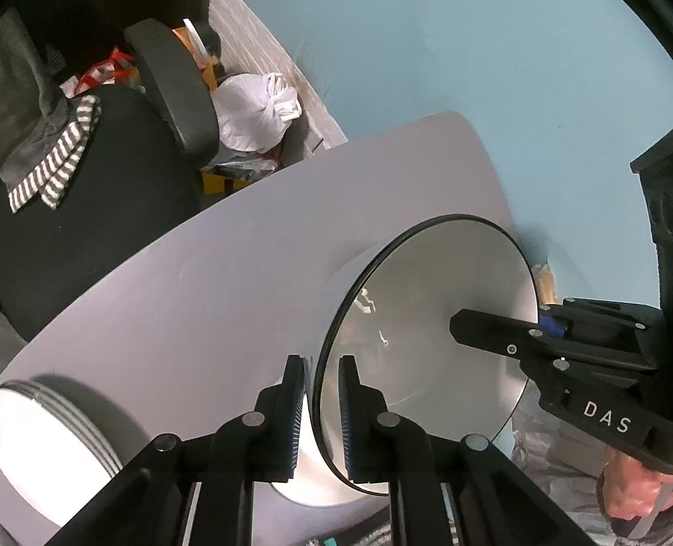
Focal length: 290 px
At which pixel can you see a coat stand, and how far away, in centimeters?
I'd need a view that shows the coat stand, and this one doesn't.
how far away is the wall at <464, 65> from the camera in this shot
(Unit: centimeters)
Roughly 24.0 cm from the viewpoint.
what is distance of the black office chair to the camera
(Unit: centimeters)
Estimated at 32.5 cm.
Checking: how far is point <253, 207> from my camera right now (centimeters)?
21.5 cm or so.
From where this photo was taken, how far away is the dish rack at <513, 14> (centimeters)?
I don't see the dish rack anywhere in the frame.
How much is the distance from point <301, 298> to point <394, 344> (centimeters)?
About 10.8 cm, straight-line.
